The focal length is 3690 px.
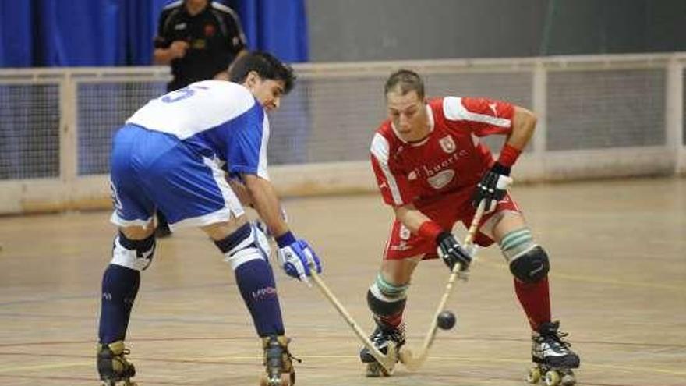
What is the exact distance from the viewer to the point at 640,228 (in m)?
30.4

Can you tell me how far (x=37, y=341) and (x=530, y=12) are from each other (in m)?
23.3

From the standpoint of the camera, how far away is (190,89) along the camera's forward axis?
52.5 feet

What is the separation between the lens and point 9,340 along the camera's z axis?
19391 millimetres

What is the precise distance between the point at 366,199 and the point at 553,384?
19.9 m

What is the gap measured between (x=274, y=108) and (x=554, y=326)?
1.64 metres

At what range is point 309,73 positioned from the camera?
35.7 m

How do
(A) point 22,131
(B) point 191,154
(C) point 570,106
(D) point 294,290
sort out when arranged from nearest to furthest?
1. (B) point 191,154
2. (D) point 294,290
3. (A) point 22,131
4. (C) point 570,106

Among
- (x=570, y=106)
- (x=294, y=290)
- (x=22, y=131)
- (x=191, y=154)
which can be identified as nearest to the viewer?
(x=191, y=154)

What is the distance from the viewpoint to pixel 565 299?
73.7ft

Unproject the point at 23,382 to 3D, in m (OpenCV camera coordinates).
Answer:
(-1.43, 0.85, 16.56)

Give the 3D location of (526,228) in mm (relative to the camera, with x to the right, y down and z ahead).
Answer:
(834, 163, 16750)

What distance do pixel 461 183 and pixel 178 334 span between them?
120 inches

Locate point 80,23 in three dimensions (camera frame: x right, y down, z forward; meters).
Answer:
(-2.45, -1.58, 34.41)

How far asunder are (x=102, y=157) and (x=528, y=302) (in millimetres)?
17364

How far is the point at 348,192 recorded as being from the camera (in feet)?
121

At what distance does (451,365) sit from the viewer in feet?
57.1

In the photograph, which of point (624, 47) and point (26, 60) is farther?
point (624, 47)

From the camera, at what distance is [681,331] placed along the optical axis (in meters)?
19.5

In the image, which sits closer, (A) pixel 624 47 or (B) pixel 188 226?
(B) pixel 188 226

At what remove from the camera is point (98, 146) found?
33.5 meters

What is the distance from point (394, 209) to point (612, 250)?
34.7 ft

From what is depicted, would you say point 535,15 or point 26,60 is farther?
point 535,15
